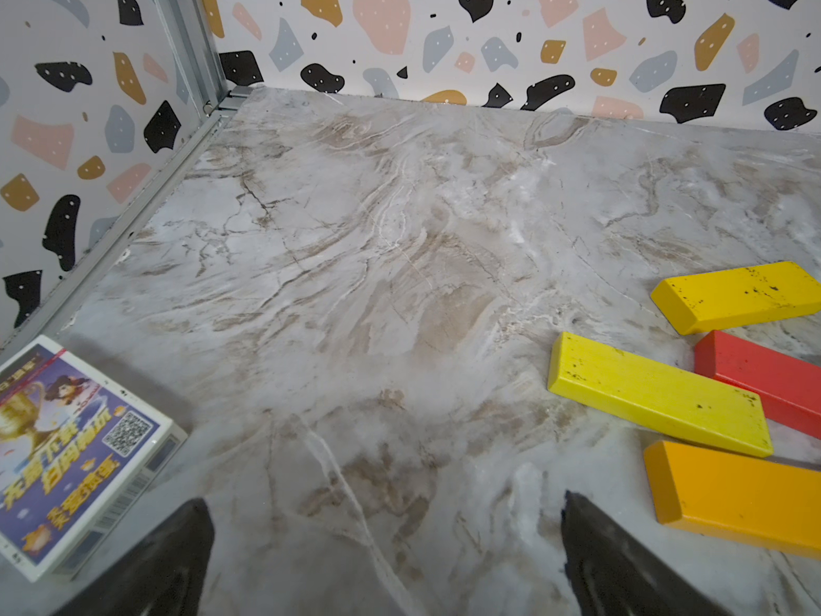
The gap between the jaw tips and the orange block at 770,501 is about 0.162 metres.
Lining my fingers up with the yellow block at 655,391 takes a sideways move of 0.129 metres right.
The approach depth from the fingertips to the yellow block at 655,391 is about 0.072 metres.
